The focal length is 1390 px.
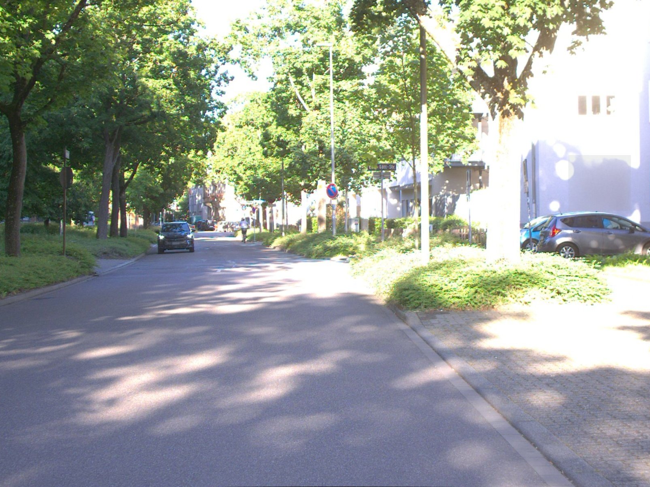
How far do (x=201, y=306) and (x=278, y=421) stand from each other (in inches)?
477

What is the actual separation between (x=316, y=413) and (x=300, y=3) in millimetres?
58204

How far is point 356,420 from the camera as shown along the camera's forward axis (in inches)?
399

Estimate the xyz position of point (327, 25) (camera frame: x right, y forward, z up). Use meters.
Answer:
(0.13, 66.77, 10.41)

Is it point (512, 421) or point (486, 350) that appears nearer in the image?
point (512, 421)

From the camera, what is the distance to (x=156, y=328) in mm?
17787

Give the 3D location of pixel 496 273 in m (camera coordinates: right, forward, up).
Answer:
(2.51, 20.38, -0.44)

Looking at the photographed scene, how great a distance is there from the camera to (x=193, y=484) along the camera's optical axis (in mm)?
7821

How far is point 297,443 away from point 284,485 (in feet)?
4.56

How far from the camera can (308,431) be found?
9.75 metres

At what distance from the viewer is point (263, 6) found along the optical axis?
69025 mm

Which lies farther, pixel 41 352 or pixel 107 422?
pixel 41 352

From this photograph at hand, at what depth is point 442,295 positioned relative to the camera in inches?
801

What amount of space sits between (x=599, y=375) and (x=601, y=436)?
3.33m

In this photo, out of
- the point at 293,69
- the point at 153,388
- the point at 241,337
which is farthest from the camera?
the point at 293,69

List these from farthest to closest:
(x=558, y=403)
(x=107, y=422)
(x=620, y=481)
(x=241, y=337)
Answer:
(x=241, y=337), (x=558, y=403), (x=107, y=422), (x=620, y=481)

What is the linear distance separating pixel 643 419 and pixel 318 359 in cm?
498

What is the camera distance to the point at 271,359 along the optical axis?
14299mm

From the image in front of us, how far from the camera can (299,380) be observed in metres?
12.6

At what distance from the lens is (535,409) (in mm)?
10767

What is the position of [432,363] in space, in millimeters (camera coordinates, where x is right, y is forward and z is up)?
(1089, 14082, -1212)

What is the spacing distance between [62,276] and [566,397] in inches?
874

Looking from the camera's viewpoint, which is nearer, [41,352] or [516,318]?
[41,352]
